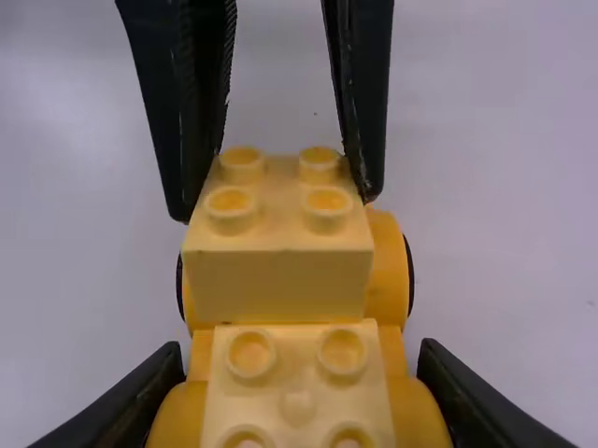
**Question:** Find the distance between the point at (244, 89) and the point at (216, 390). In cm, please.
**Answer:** Straight line: 16.4 cm.

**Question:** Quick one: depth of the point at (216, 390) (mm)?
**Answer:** The point at (216, 390) sits about 65 mm away.

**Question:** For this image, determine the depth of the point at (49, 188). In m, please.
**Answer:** Depth: 0.149 m.

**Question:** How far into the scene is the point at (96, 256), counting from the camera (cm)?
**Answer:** 12.9 cm, roughly.

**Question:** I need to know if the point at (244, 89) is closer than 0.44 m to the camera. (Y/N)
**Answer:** Y

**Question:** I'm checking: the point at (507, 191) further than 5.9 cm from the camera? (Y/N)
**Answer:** Y

